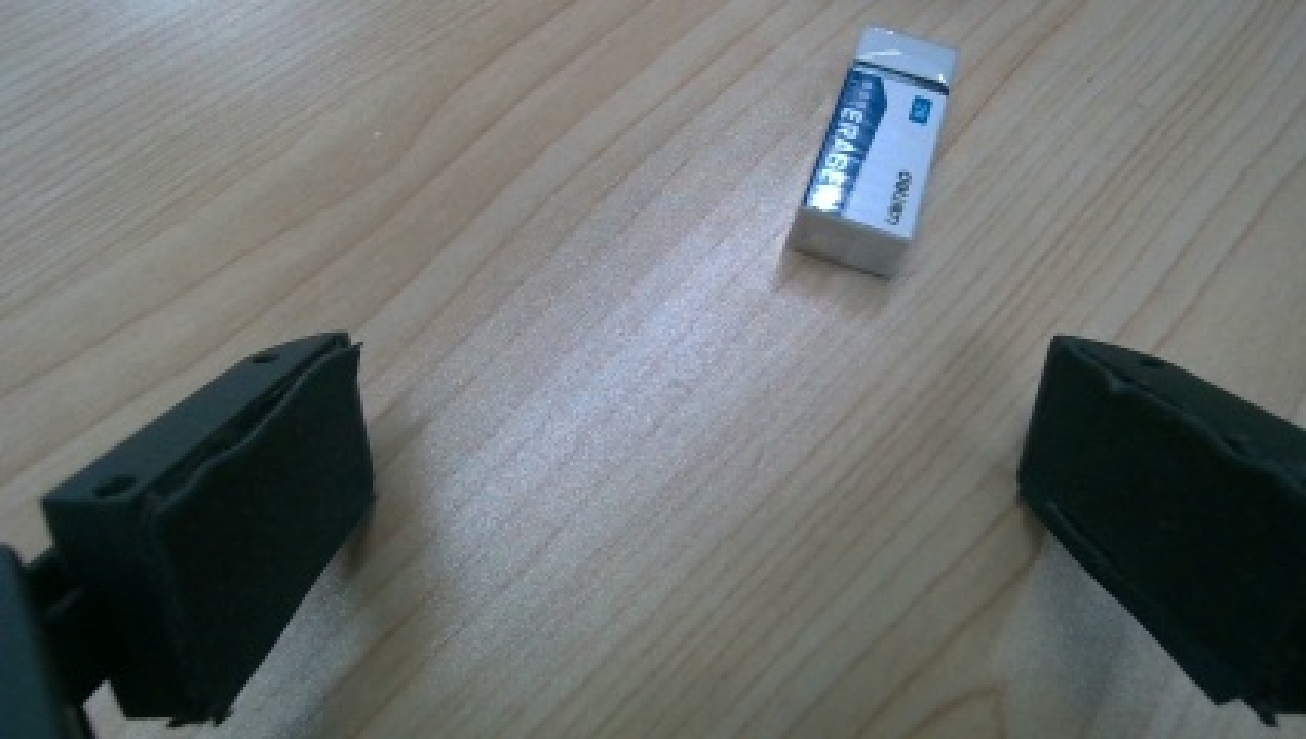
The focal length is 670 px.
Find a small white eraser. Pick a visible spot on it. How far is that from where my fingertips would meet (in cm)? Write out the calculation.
Where the fingertips would meet: at (712, 381), depth ≈ 11.2 cm
Small white eraser: at (854, 223), depth ≈ 10.0 cm
Forward = object depth - fingertip depth = 10.0 - 11.2 = -1.2 cm
Right of the fingertips ≈ 2.0 cm
Down from the fingertips ≈ -2.4 cm
Distance = sqrt(forward^2 + right^2 + down^2) = sqrt((-1.2)^2 + 2.0^2 + (-2.4)^2) = 3.3 cm
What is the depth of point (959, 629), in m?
0.089
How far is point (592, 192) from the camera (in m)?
0.115
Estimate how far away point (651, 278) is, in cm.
10.9
